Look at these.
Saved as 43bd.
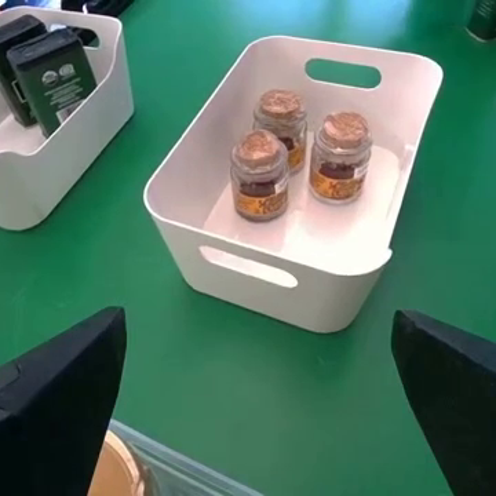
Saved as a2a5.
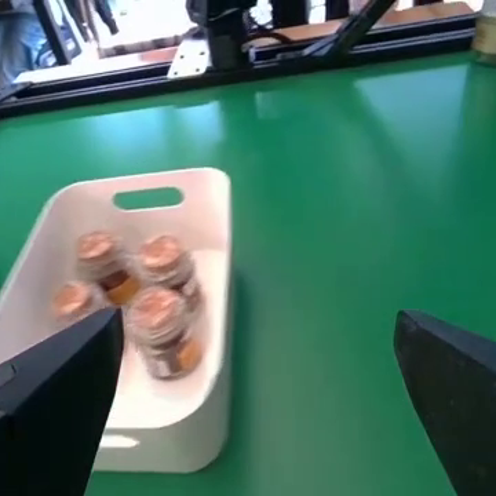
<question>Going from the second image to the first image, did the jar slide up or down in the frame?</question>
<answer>up</answer>
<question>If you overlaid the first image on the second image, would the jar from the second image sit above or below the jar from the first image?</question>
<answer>below</answer>
